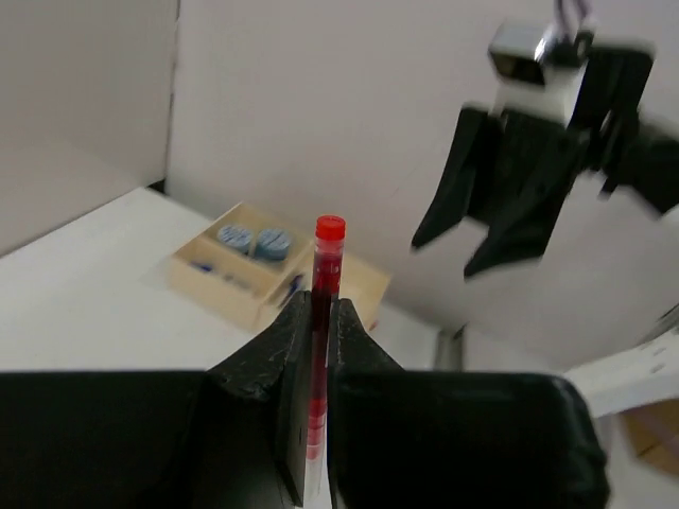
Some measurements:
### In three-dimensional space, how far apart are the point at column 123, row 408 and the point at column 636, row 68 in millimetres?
Roughly 415 millimeters.

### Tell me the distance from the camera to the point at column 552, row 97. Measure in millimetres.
Close to 298 millimeters.

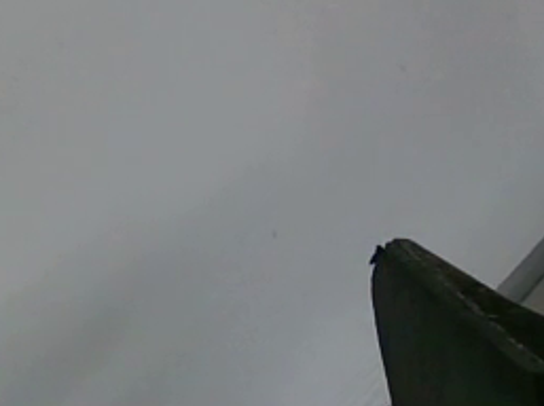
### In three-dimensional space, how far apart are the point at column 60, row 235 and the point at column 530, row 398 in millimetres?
Roughly 348 millimeters.

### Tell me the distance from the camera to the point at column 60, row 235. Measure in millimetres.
Close to 409 millimeters.

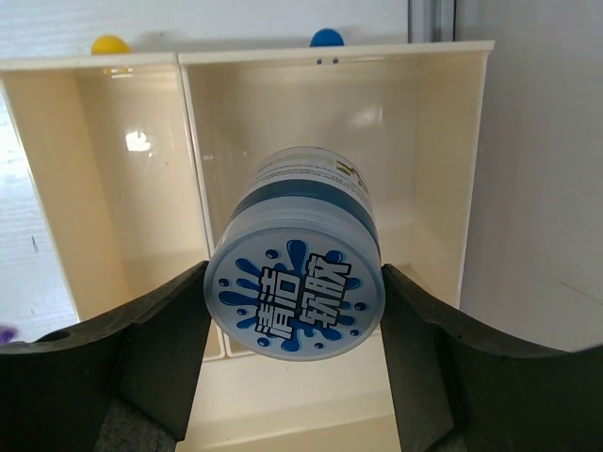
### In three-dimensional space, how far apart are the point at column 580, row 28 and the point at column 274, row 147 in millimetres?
Roughly 179 millimeters.

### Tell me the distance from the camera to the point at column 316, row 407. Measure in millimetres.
Close to 344 millimeters.

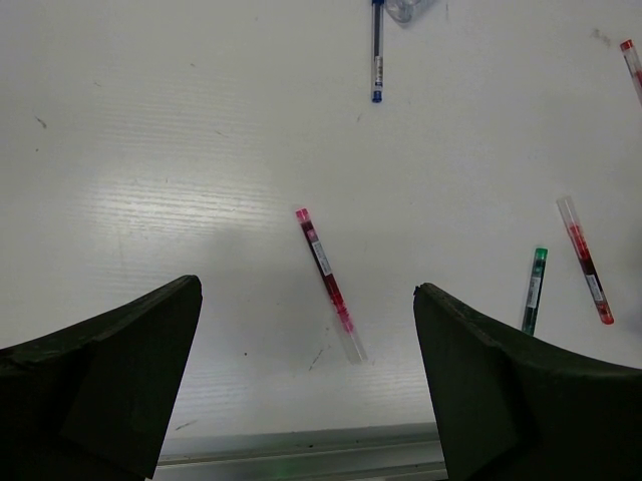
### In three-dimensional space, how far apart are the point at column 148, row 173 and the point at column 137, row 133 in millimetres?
Roughly 31 millimeters.

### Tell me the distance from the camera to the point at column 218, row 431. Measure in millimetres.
Close to 317 millimeters.

